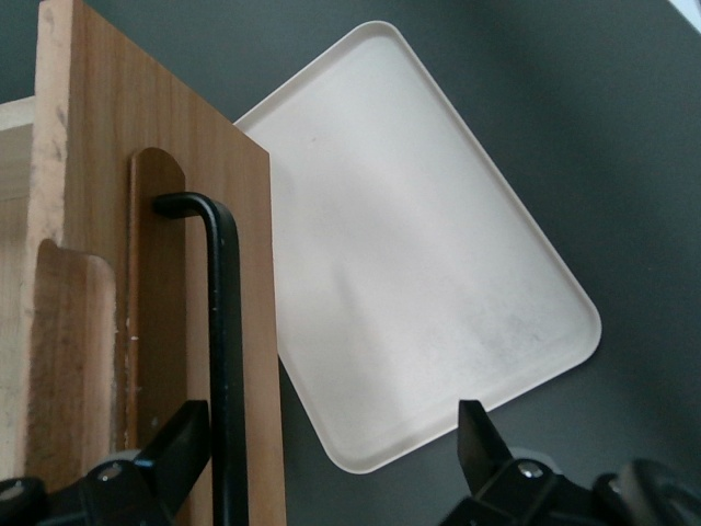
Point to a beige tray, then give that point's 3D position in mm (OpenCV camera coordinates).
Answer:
[416, 253], at (57, -9, 398)

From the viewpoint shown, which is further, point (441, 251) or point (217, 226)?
point (441, 251)

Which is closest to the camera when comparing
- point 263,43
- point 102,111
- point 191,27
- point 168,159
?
point 102,111

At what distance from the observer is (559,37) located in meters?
0.376

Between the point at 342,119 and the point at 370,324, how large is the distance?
0.212 metres

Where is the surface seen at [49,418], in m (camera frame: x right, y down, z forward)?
(-0.088, 0.045, 0.120)

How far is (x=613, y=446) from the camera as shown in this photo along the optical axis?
0.334 meters

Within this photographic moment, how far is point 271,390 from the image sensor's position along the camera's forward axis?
8.80 inches

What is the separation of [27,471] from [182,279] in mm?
76

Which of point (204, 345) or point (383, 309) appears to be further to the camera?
point (383, 309)

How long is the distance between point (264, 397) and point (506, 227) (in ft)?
0.858

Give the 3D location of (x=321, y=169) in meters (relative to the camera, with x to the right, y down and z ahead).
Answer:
(-0.036, -0.098, 0.439)

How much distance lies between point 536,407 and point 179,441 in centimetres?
32.1

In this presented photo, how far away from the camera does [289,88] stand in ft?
1.496

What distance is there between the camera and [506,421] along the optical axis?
14.19 inches

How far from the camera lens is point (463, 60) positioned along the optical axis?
15.83 inches

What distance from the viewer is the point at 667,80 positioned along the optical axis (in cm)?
34.6

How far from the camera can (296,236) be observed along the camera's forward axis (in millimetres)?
439

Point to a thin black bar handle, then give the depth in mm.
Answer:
(223,351), 138 mm
